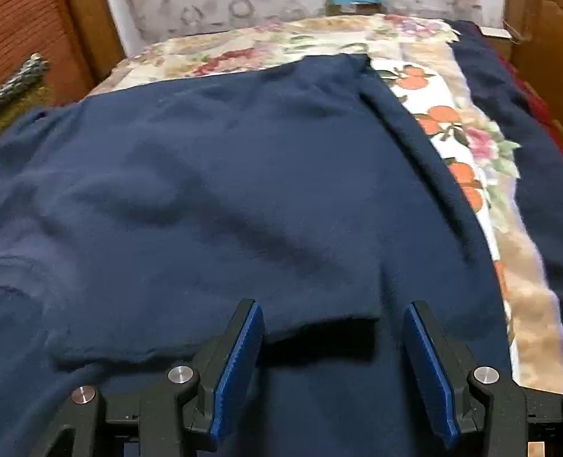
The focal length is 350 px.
Question: depth of point (533, 351)
Answer: 0.316 m.

Question: distance from camera to point (178, 56)?
Answer: 1.223 m.

Question: what depth is point (145, 17) at
Answer: 1.843 m.

Question: what depth is point (217, 385) at
Answer: 0.076 m.

Question: is point (138, 381) further away than 0.05 m from cam
(yes/no)
Answer: Yes.

Question: distance from camera to point (212, 245)?
Answer: 0.167 m.

Question: is point (299, 426) further away than 0.23 m from cam
(yes/no)
Answer: No.

